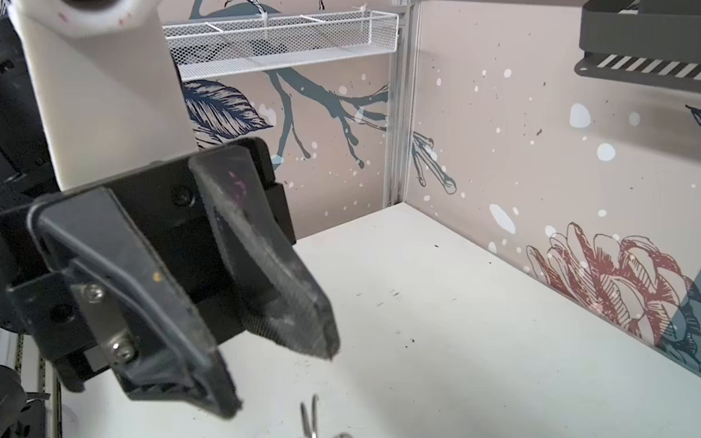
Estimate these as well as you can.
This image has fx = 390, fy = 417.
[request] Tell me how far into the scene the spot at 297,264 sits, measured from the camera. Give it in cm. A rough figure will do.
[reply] 10 centimetres
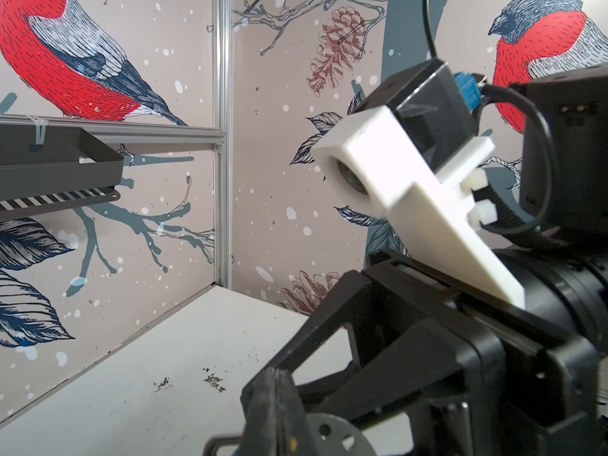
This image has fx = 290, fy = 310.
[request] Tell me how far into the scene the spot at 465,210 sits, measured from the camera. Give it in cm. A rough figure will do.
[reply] 13 centimetres
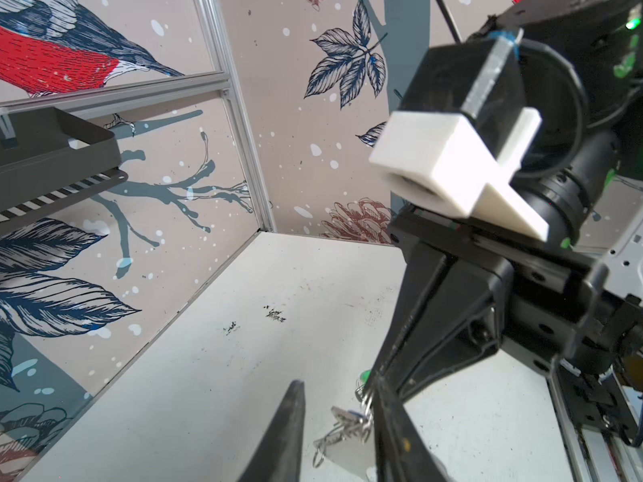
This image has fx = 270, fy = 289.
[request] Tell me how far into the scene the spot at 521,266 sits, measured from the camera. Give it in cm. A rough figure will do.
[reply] 12 centimetres
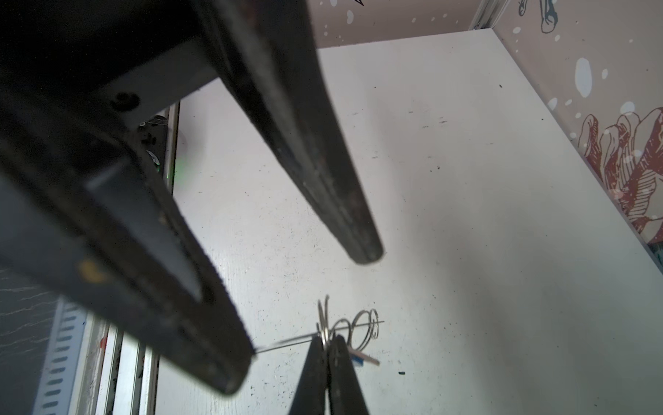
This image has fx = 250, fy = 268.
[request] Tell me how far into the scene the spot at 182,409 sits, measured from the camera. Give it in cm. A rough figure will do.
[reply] 29 centimetres
